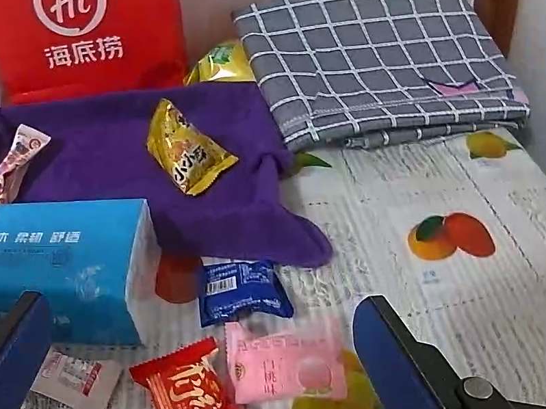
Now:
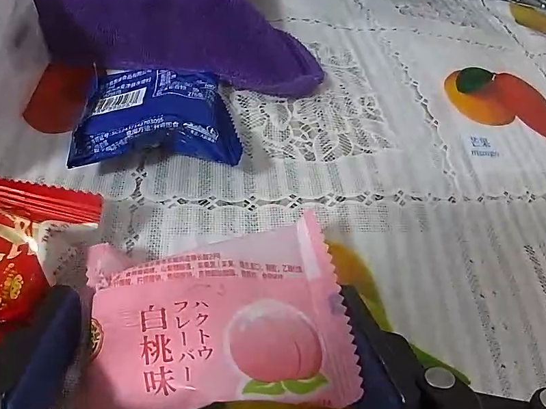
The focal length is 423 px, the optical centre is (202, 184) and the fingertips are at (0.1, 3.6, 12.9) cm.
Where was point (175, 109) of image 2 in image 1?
[257, 292]
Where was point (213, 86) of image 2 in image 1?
[270, 269]
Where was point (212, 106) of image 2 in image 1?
[273, 283]
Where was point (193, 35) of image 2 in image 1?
[254, 237]
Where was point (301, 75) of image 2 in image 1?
[320, 255]
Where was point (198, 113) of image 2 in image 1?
[268, 292]
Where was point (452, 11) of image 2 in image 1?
[420, 163]
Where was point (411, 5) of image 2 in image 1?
[389, 167]
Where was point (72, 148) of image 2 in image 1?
[201, 316]
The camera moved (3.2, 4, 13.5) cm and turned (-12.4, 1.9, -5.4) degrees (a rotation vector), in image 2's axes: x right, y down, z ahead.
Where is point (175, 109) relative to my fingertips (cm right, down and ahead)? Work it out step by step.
In image 1: (257, 292)
Lens distortion: small
Without the rotation = (257, 292) rotated by (12.4, -1.9, 5.4) degrees = (235, 202)
Disparity in y = 202 - 109 = 93 px
Pixels from centre = 202 - 184 = 18 px
Depth = (focal length * move down - pixels from centre * move ahead) / disparity = (423 * 4 - 18 * 13.5) / 93 = (1692 - 243) / 93 = 1449 / 93 = 15.6 cm
Right of the camera = (x - centre x) * depth / focal length = (175 - 202) * 15.6 / 423 = -1.0 cm
Down from the camera = (y - centre y) * depth / focal length = (109 - 184) * 15.6 / 423 = -2.8 cm
Offset = (right, down, depth) - fingertips = (-1.0, -2.8, 15.6) - (0.1, 3.6, 12.9) = (-1.1, -6.4, 2.7) cm
Between the fingers? no
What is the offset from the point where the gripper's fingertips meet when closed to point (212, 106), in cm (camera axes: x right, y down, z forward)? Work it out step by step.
In image 1: (273, 283)
Lens distortion: too large to triangulate
Estimated depth ~ 15.6 cm
Right of the camera = (x - centre x) * depth / focal length = (212 - 202) * 15.6 / 423 = 0.4 cm
Down from the camera = (y - centre y) * depth / focal length = (106 - 184) * 15.6 / 423 = -2.9 cm
Offset = (right, down, depth) - fingertips = (0.4, -2.9, 15.6) - (0.1, 3.6, 12.9) = (0.3, -6.5, 2.7) cm
Between the fingers? no
